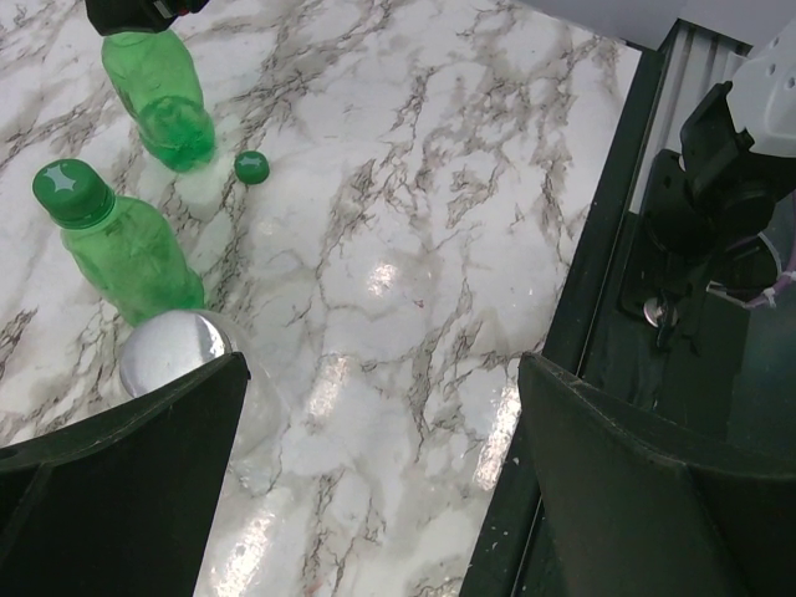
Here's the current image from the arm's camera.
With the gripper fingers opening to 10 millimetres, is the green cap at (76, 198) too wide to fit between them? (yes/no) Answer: Yes
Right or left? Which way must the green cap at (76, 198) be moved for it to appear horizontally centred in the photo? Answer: Right
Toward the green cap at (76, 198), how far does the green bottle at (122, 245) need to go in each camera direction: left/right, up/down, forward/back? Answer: 4 millimetres to the left, 19 millimetres up and 34 millimetres back
